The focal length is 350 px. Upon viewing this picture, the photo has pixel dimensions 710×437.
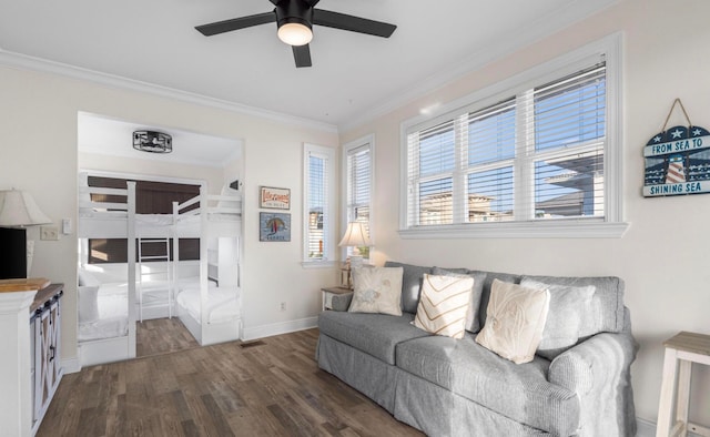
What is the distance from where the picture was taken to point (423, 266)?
351cm

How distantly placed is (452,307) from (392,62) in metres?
2.22

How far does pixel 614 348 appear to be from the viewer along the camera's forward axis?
1.90m

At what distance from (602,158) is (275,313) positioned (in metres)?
3.74

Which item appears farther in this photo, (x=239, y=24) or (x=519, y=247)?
(x=519, y=247)

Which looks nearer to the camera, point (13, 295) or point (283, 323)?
point (13, 295)

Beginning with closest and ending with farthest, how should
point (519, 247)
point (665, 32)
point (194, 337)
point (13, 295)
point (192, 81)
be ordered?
point (13, 295) < point (665, 32) < point (519, 247) < point (192, 81) < point (194, 337)

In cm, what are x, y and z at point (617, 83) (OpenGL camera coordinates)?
(169, 87, -224)

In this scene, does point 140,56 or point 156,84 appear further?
point 156,84

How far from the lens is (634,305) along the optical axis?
2.16 m

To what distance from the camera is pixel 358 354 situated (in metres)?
2.76

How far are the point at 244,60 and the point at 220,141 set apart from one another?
2.34 meters

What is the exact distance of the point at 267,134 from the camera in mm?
4418

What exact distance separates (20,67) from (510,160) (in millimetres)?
4317

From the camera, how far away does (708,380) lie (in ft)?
6.20

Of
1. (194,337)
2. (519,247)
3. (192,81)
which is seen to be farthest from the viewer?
(194,337)

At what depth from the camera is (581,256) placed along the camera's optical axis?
240cm

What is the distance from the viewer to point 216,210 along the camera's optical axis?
13.3 feet

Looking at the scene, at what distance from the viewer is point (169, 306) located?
17.1ft

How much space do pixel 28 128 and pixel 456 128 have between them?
153 inches

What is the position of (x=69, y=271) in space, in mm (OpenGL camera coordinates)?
(-2629, -485, -3211)

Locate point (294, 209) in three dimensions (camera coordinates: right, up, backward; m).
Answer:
(-0.80, 0.12, -4.62)

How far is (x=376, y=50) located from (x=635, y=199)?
220cm
